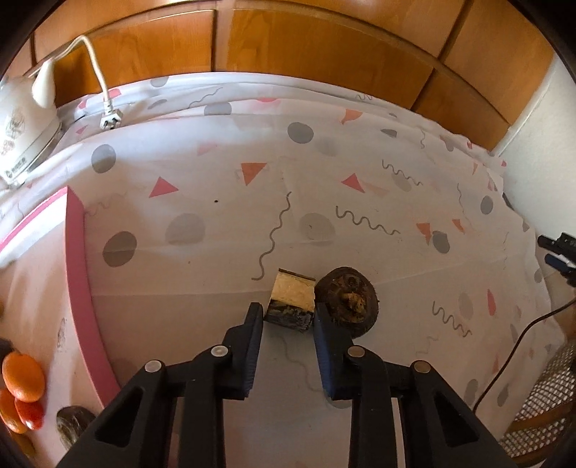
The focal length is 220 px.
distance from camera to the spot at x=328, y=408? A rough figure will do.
The spot at x=328, y=408 sits about 0.11 metres away.
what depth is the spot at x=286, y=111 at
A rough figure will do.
That's 0.22 metres.
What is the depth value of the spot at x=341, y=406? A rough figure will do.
Around 0.11 metres.
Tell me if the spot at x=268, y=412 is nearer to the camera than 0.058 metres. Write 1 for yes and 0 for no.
0
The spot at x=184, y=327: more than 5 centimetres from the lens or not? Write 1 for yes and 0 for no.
1
